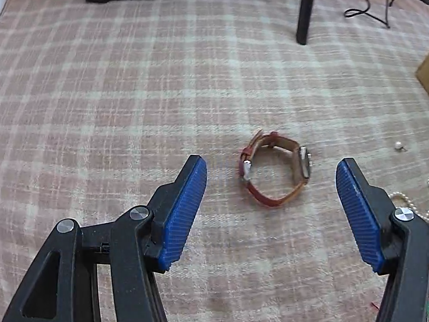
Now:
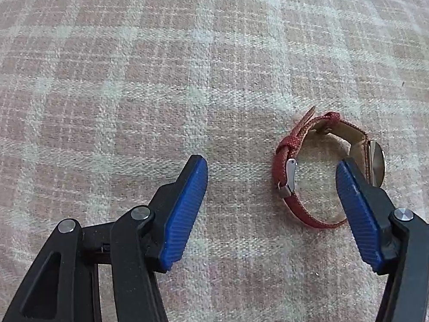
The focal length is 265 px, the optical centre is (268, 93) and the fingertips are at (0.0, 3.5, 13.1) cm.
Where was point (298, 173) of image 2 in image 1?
[257, 173]
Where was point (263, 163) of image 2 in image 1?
[233, 168]
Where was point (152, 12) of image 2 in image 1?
[154, 79]
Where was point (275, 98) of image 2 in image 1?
[238, 128]
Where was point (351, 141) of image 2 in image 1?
[291, 150]
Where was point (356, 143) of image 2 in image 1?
[293, 150]
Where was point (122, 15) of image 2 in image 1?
[135, 82]
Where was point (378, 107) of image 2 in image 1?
[313, 126]
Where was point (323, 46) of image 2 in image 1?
[271, 90]
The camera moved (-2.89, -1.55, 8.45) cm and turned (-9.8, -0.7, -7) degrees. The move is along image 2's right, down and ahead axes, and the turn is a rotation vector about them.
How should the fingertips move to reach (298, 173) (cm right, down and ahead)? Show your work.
In image 1: (257, 173)
Lens distortion: small
With the camera's turn undone = (257, 173) rotated by (9.8, 0.7, 7) degrees = (254, 124)
Disparity in y = 124 - 173 = -49 px
Pixels from centre = 124 - 93 = 31 px
Depth = (focal length * move down - pixels from centre * move ahead) / disparity = (265 * (-1.55) - 31 * 8.45) / (-49) = (-410.75 - 261.95) / (-49) = -672.7 / (-49) = 13.7 cm
Right of the camera ≈ 1.6 cm
Down from the camera ≈ 4.3 cm
Offset = (right, down, depth) - fingertips = (1.6, 4.3, 13.7) - (0.0, 3.5, 13.1) = (1.6, 0.8, 0.6) cm
Between the fingers? yes
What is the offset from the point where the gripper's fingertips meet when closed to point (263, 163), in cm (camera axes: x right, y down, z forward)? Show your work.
In image 1: (233, 168)
Lens distortion: small
With the camera's turn undone = (233, 168) rotated by (9.8, 0.7, 7) degrees = (231, 116)
Disparity in y = 116 - 163 = -47 px
Pixels from centre = 116 - 93 = 23 px
Depth = (focal length * move down - pixels from centre * move ahead) / disparity = (265 * (-1.55) - 23 * 8.45) / (-47) = (-410.75 - 194.35) / (-47) = -605.1 / (-47) = 12.9 cm
Right of the camera = (x - centre x) * depth / focal length = (263 - 268) * 12.9 / 265 = -0.2 cm
Down from the camera = (y - centre y) * depth / focal length = (163 - 93) * 12.9 / 265 = 3.4 cm
Offset = (right, down, depth) - fingertips = (-0.2, 3.4, 12.9) - (0.0, 3.5, 13.1) = (-0.2, -0.1, -0.2) cm
Between the fingers? yes
